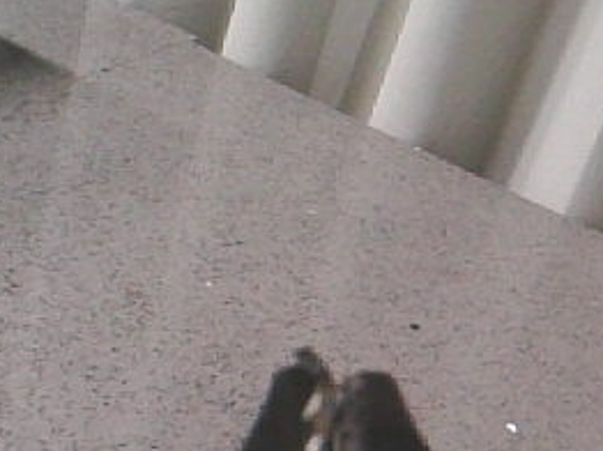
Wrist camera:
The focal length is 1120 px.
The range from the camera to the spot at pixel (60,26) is 0.762 metres.
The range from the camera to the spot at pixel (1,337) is 0.466 metres.
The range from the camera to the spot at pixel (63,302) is 0.498 metres.
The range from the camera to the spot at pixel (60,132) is 0.631 metres.
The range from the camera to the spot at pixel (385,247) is 0.618 metres.
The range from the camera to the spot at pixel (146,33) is 0.797 metres.
